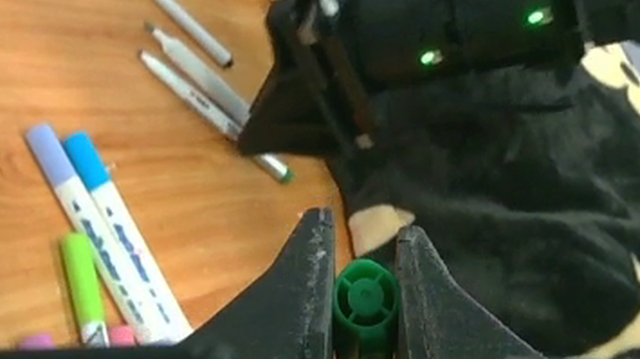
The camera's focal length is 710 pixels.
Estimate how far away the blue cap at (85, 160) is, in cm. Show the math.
Physical size ≈ 2.9 cm
Edges: (71, 134), (99, 184)
Size in pixels = √((99 - 71)² + (184 - 134)²) = 57 px
Distance from the camera = focal length × physical size / size in pixels = 710 × 2.9 / 57 = 36.1 cm
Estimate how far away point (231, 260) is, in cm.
40.3
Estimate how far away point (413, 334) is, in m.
0.086
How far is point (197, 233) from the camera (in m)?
0.392
